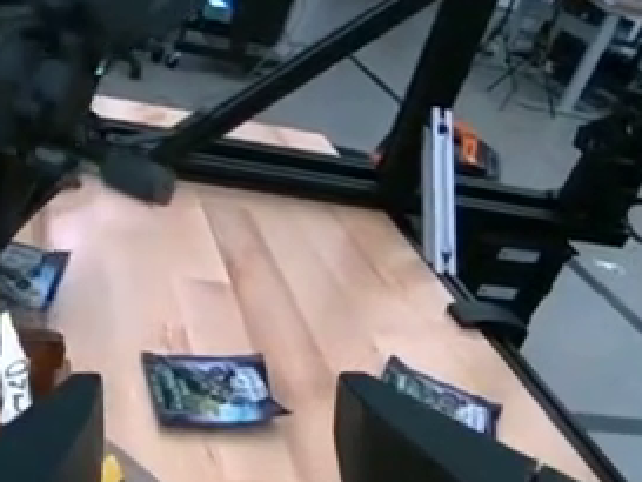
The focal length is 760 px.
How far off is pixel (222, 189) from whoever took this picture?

26.8 inches.

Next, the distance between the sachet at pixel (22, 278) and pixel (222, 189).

10.2 inches.

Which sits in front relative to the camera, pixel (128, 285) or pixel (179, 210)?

Pixel (128, 285).

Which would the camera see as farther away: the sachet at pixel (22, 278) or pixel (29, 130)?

The sachet at pixel (22, 278).

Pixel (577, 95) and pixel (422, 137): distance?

181.4 inches.

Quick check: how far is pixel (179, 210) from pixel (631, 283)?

117.7 inches.

